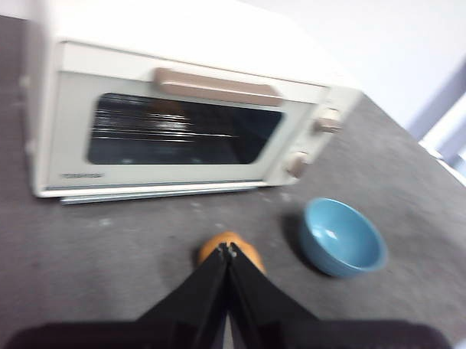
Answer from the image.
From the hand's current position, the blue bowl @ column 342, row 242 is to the right.
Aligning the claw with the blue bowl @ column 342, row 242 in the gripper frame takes 17.2 centimeters to the right and 19.4 centimeters down.
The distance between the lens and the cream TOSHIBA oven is 33.5 centimeters.
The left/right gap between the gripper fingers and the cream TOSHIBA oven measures 6.6 centimeters to the left.
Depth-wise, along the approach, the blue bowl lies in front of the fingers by 35.2 centimeters.
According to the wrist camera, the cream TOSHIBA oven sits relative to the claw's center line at 3.0 centimeters up.
